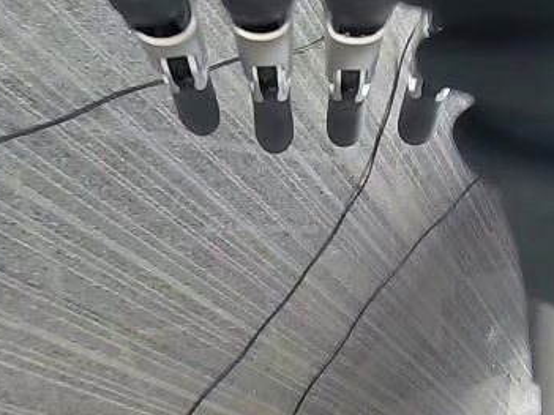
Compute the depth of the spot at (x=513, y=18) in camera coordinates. It's roughly 2.2 in from the lens.
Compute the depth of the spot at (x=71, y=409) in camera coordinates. It's roughly 28.9 in from the lens.
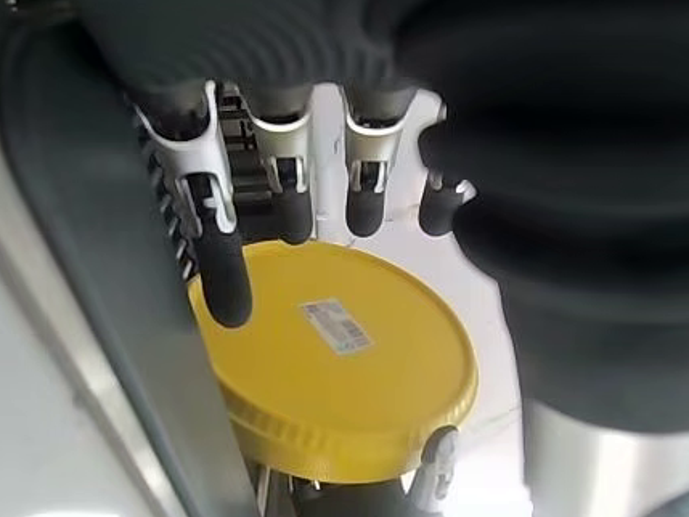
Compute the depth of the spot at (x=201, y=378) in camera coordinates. It's roughly 4.6 in from the lens.
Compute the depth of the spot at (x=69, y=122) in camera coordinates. It's roughly 2.8 in from the lens.
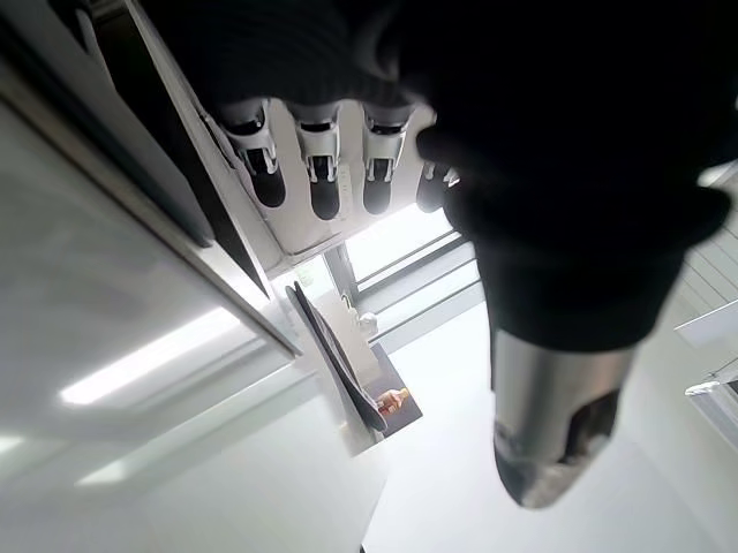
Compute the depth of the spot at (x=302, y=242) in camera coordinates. It's roughly 34.2 in from the lens.
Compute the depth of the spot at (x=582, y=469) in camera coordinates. It's roughly 3.1 in from the lens.
